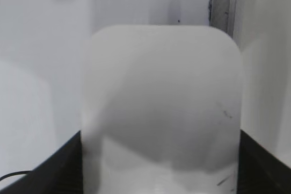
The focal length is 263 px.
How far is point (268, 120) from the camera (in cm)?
18.1
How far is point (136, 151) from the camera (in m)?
0.10
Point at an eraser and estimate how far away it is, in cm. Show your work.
Location: (161, 105)
Edges: (81, 127), (239, 127)
Apparent size = 239 - 81 = 158 px
Physical size ≈ 6.0 cm
Distance = focal length × physical size / apparent size = 263 × 6.0 / 158 = 10.0 cm
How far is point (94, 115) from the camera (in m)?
0.10
